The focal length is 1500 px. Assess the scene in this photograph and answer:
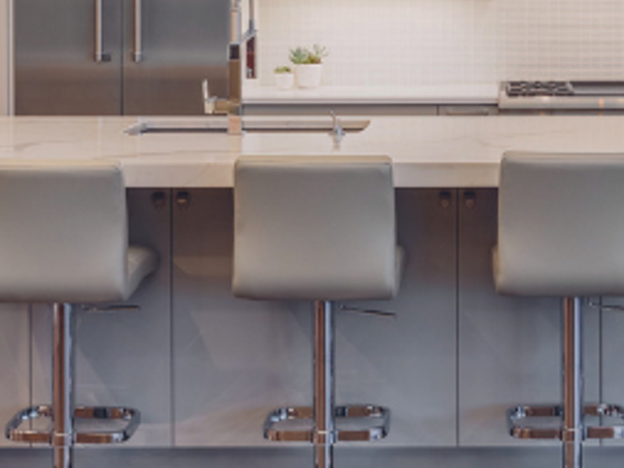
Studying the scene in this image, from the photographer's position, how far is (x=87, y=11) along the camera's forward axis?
20.3 feet

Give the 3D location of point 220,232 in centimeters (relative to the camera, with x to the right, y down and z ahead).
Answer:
(-23, 0, 395)

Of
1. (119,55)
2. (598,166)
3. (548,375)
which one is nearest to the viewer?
(598,166)

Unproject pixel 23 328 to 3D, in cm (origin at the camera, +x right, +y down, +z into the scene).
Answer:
(-75, 24, 405)

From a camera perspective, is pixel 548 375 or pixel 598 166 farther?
pixel 548 375

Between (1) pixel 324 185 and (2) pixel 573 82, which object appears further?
(2) pixel 573 82

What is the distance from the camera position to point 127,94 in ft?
20.5

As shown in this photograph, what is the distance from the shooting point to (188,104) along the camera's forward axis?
246 inches

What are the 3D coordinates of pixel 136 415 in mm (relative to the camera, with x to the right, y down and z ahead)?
(-441, 460, 3933)

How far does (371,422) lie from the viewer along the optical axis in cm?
384

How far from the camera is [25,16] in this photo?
6.23 metres

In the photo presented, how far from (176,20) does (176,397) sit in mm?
2522

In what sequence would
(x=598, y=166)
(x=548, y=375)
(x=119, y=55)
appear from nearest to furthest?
1. (x=598, y=166)
2. (x=548, y=375)
3. (x=119, y=55)

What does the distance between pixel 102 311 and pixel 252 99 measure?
224 cm

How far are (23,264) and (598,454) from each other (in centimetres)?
162

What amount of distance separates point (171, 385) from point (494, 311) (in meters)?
0.87

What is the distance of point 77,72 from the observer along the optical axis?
20.4ft

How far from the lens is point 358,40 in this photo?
6.68m

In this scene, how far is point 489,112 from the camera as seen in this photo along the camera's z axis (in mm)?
5990

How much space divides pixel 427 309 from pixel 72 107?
9.06 feet

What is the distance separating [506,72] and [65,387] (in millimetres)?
3444

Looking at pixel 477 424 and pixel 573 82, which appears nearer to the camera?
pixel 477 424

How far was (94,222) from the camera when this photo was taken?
137 inches
